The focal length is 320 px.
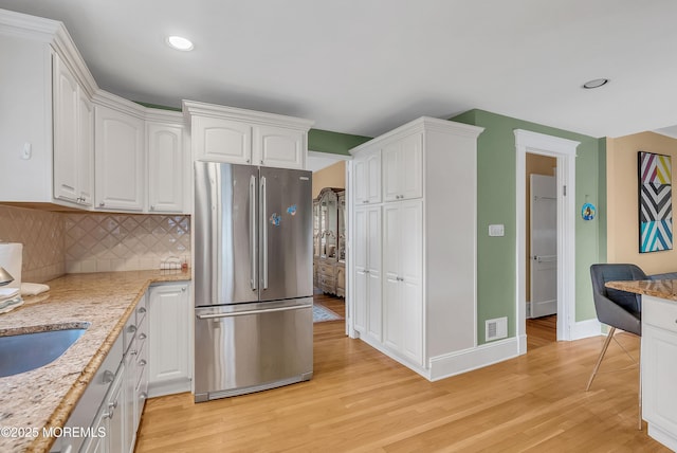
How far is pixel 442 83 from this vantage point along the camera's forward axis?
8.40 ft

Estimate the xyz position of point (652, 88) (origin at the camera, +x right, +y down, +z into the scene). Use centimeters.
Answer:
(261, -115, 264)

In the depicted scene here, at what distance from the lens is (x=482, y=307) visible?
3104 millimetres

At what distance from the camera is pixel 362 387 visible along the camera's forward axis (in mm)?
2648

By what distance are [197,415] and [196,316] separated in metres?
0.68

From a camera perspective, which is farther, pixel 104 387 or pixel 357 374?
pixel 357 374

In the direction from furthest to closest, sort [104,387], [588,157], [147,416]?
[588,157]
[147,416]
[104,387]

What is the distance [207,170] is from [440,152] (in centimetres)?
197

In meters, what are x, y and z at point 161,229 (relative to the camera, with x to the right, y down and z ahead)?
(-1.66, 0.02, 2.97)

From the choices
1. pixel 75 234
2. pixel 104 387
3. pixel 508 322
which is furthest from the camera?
pixel 508 322

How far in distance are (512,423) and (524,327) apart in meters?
1.47

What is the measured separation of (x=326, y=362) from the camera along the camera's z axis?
10.4 feet

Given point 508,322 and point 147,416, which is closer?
point 147,416

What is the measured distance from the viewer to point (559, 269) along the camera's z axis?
3783 millimetres

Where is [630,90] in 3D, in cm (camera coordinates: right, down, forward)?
(248, -115, 269)

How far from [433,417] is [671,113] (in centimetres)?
376

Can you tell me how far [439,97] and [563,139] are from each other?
74.3 inches

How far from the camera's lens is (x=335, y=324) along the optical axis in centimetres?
444

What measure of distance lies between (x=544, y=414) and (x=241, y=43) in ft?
10.7

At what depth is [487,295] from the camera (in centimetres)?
312

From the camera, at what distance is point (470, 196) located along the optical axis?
9.87 feet

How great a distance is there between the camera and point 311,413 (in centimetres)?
229

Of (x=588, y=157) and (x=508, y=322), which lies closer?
(x=508, y=322)
